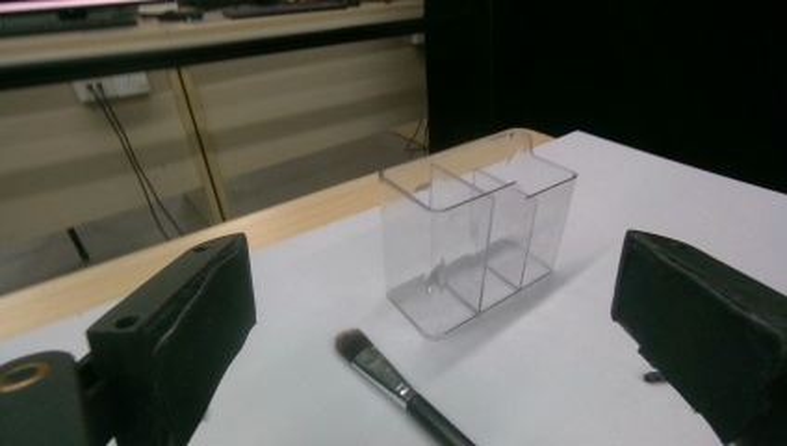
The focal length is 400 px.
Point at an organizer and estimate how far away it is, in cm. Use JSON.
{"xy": [477, 238], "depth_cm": 24.0}
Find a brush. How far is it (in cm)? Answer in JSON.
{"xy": [394, 383], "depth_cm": 23.2}
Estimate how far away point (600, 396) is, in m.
0.228
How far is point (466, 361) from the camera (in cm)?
25.1
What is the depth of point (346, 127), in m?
1.643
